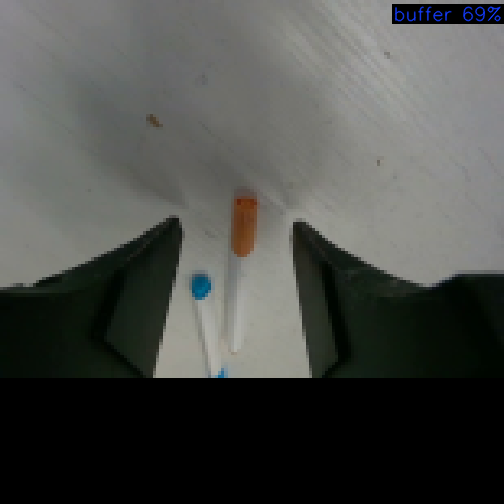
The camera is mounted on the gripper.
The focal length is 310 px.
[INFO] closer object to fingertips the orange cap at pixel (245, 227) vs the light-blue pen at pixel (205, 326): the orange cap
